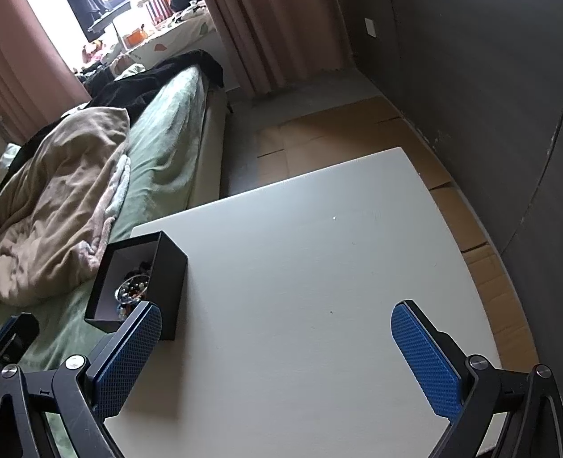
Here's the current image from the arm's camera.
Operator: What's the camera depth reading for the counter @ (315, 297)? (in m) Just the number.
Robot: 0.259
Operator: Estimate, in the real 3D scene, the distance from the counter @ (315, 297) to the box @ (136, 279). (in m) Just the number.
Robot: 0.215
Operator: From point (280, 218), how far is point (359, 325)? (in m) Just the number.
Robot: 0.159
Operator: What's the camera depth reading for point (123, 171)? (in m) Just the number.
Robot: 0.559
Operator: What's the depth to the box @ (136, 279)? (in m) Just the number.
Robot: 0.303
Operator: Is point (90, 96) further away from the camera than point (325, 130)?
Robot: Yes.
